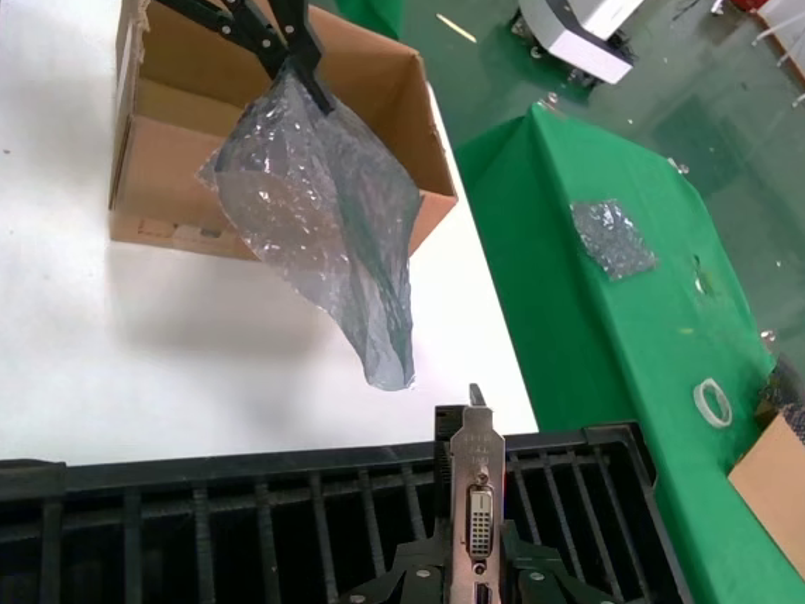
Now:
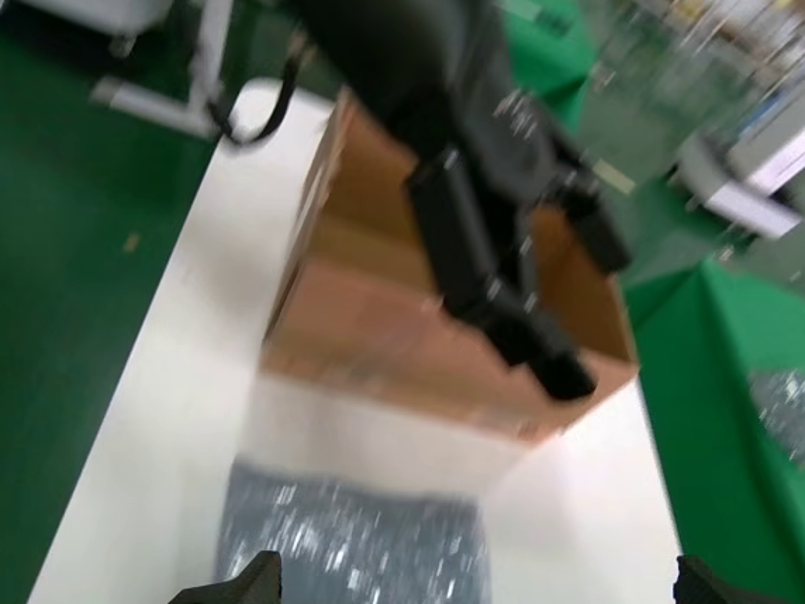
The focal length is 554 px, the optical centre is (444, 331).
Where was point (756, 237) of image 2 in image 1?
[596, 84]
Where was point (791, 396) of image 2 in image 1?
[607, 221]
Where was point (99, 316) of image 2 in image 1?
out of view
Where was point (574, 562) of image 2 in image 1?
[425, 367]
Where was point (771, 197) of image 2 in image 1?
[608, 42]
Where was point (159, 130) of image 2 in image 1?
out of view
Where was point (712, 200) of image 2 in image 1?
[555, 47]
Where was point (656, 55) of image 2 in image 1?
out of view
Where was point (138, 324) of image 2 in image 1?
out of view
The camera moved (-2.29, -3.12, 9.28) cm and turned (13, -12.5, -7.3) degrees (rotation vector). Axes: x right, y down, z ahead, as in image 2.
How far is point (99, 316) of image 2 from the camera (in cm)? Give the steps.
Same point in image 1: out of view, so can't triangulate
Depth ≈ 114.6 cm
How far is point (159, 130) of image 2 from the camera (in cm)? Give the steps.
Same point in image 1: out of view, so can't triangulate
Depth ≈ 152.7 cm
